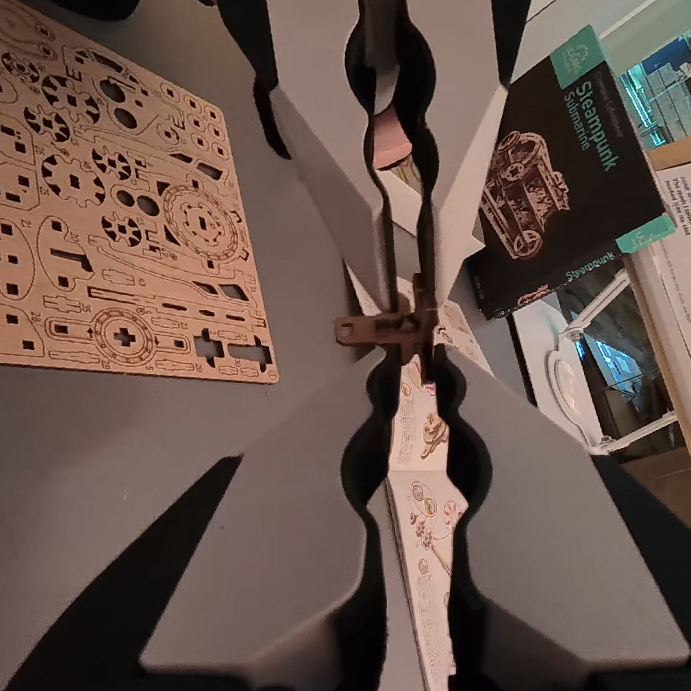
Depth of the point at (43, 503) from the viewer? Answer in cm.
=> about 19.1 centimetres
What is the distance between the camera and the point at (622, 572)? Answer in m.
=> about 0.067 metres
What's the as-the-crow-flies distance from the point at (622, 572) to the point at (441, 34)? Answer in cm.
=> about 14.7 centimetres
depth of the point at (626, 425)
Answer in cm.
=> about 274.8 centimetres
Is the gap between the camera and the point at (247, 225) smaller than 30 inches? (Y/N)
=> Y
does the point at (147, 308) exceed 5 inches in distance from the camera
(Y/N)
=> Y
